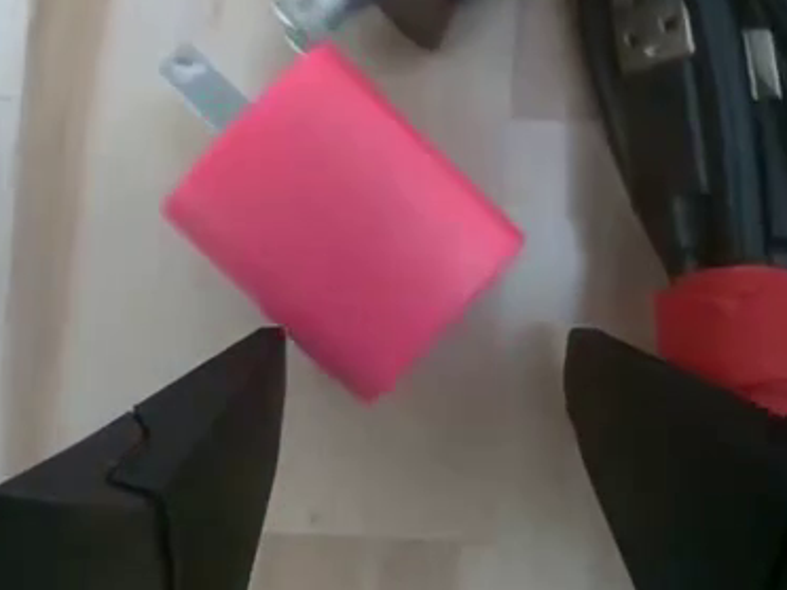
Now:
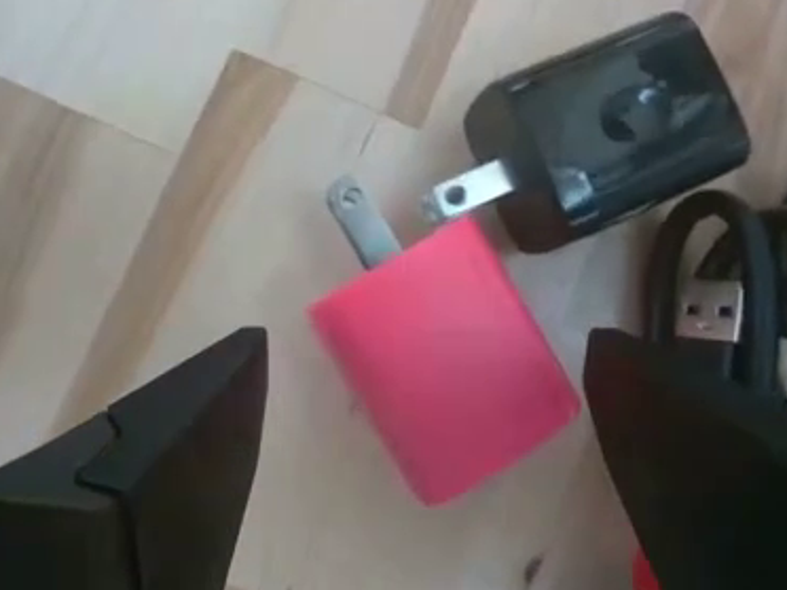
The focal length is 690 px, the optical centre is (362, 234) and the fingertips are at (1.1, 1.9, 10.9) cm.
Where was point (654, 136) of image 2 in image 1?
out of view
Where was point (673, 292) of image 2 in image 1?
[612, 28]
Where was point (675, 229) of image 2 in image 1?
out of view
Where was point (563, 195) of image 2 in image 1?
out of view
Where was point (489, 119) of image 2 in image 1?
out of view
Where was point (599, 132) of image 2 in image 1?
out of view
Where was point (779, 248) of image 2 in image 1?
out of view
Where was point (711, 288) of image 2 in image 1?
[650, 5]
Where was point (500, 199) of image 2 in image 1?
out of view
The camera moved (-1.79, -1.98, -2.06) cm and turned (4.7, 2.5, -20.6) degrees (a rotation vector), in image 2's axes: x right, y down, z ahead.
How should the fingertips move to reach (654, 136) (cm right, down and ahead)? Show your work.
In image 1: out of view, so can't triangulate
Depth ≈ 11.8 cm
Right of the camera = (x - centre x) × depth / focal length = (654 - 362) × 11.8 / 690 = 5.0 cm
Down from the camera = (y - centre y) × depth / focal length = (136 - 234) × 11.8 / 690 = -1.7 cm
From the fingertips = (right, down, depth) - fingertips = (5.0, -1.7, 11.8) - (1.1, 1.9, 10.9) = (3.9, -3.6, 0.9) cm
If I closed now, would that point be between the fingertips? no
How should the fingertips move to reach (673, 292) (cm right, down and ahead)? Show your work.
In image 1: (612, 28)
Lens distortion: small
Without the rotation = (612, 28) rotated by (-4.7, -2.5, 20.6) degrees = (620, 182)
Shift in y = 182 - 292 = -110 px
Pixels from centre = 182 - 234 = -52 px
Depth = (focal length × move down - pixels from centre × move ahead) / shift = (690 × (-1.98) - (-52) × (-2.06)) / (-110) = (-1366.2 - 107.12) / (-110) = -1473.32 / (-110) = 13.4 cm
Right of the camera = (x - centre x) × depth / focal length = (673 - 362) × 13.4 / 690 = 6.0 cm
Down from the camera = (y - centre y) × depth / focal length = (292 - 234) × 13.4 / 690 = 1.1 cm
From the fingertips = (right, down, depth) - fingertips = (6.0, 1.1, 13.4) - (1.1, 1.9, 10.9) = (4.9, -0.8, 2.5) cm
If I closed now, would that point be between the fingertips? no
